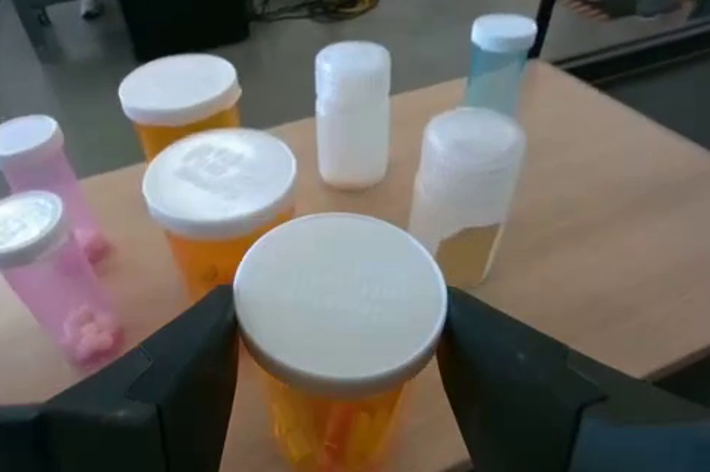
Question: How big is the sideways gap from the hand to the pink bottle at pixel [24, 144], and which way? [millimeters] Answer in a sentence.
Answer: The sideways correction needed to align the end effector with the pink bottle at pixel [24, 144] is 107 millimeters to the left.

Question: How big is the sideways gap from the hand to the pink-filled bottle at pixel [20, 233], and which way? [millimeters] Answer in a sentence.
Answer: The sideways correction needed to align the end effector with the pink-filled bottle at pixel [20, 233] is 86 millimeters to the left.

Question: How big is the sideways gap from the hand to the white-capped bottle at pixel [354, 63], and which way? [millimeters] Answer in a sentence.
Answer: The sideways correction needed to align the end effector with the white-capped bottle at pixel [354, 63] is 14 millimeters to the right.

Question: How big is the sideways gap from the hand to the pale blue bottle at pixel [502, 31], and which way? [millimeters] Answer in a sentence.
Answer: The sideways correction needed to align the end effector with the pale blue bottle at pixel [502, 31] is 80 millimeters to the right.

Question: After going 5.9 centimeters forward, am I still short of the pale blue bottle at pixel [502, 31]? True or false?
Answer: True.

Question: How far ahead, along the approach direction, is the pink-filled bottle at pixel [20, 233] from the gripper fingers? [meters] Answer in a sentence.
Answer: The approach depth from the fingertips to the pink-filled bottle at pixel [20, 233] is about 0.027 meters.

